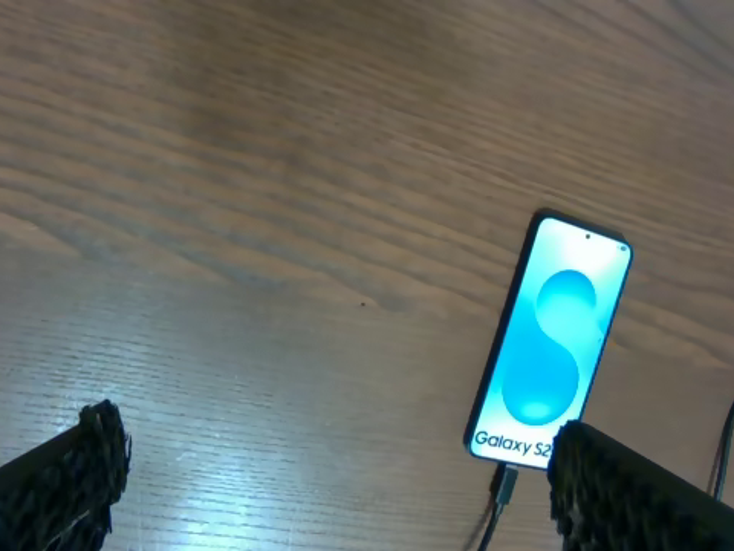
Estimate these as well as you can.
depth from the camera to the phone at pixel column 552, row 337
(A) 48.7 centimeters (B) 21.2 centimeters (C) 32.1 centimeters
(C) 32.1 centimeters
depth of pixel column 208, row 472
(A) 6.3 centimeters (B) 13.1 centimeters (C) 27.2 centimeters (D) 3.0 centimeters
(C) 27.2 centimeters
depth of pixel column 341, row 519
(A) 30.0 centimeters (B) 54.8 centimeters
(A) 30.0 centimeters
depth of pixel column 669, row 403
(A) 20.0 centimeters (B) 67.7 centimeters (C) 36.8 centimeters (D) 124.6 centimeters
(C) 36.8 centimeters
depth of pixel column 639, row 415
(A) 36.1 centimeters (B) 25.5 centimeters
(A) 36.1 centimeters
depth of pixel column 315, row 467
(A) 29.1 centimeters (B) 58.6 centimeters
(A) 29.1 centimeters
